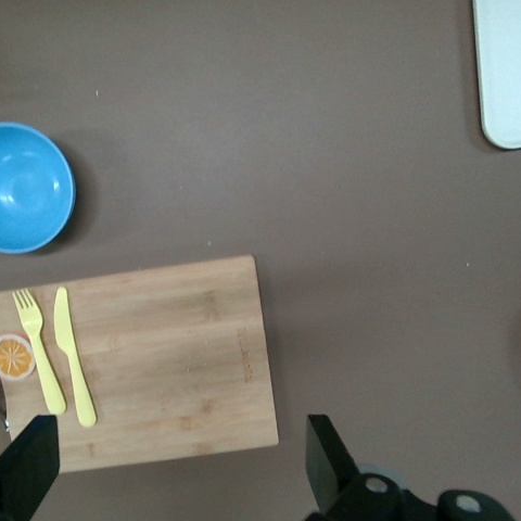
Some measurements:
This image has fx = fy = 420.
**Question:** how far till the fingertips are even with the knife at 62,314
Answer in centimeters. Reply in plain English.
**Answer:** Ignoring sideways offset, the knife at 62,314 is ahead of the fingertips along the tool axis by 33.2 cm.

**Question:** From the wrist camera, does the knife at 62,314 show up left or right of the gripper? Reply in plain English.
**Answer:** To line up with the knife at 62,314, the gripper must shift left.

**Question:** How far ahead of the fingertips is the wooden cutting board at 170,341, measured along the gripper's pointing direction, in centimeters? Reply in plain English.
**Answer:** The forward distance from the fingertips along the gripper's pointing direction to the wooden cutting board at 170,341 is 33.4 cm.

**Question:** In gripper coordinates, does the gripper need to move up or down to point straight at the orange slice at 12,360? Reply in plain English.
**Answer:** For pointing at the orange slice at 12,360, the required vertical shift in the gripper frame is down.

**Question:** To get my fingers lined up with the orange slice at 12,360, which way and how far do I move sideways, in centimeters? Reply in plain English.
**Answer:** The lateral shift required before the jaws line up with the orange slice at 12,360 is 22.8 cm to the left.

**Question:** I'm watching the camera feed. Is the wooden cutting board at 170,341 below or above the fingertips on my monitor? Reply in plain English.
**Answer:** The wooden cutting board at 170,341 appears above the fingertips in the image.

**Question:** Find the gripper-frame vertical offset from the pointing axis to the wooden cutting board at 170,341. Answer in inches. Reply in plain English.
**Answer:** For the arm to point straight at the wooden cutting board at 170,341, its up/down shift in the gripper's own frame is 2.3 in down.

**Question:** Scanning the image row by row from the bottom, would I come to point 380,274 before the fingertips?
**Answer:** No.

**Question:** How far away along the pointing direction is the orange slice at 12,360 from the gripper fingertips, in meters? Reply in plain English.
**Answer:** Along the tool axis, the orange slice at 12,360 sits beyond the tool tip by 0.333 m.

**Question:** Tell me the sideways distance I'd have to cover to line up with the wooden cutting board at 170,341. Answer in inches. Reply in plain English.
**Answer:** Measured left/right from the fingertips, the wooden cutting board at 170,341 sits 1.4 in to the left.

